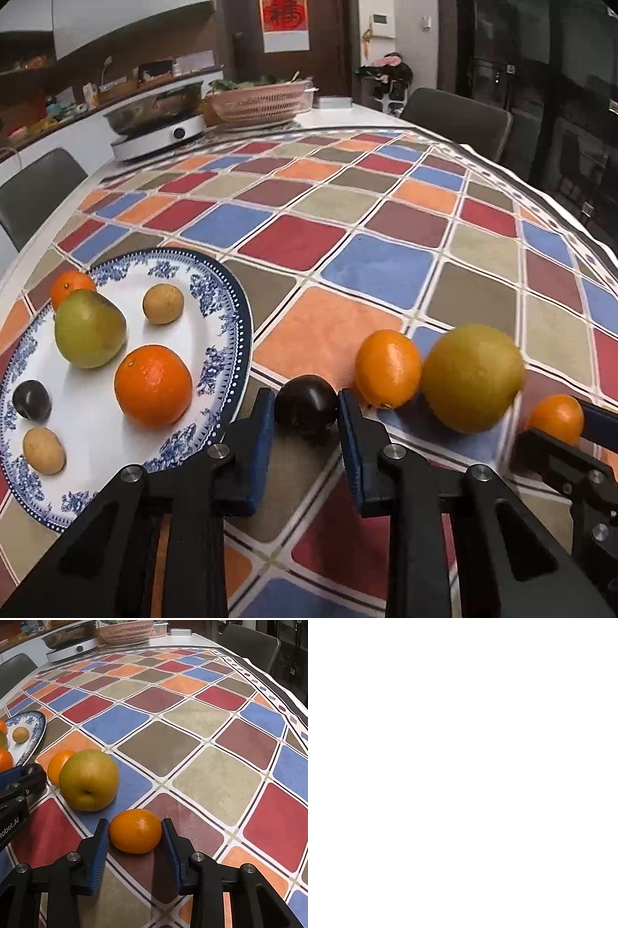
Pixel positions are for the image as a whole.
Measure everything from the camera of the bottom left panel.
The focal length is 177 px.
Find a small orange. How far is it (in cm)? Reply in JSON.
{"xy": [136, 831], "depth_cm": 10.7}
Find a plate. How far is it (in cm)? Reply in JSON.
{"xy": [37, 734], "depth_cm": 21.7}
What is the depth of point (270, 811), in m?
0.120
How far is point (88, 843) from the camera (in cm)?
9.0
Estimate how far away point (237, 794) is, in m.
0.136
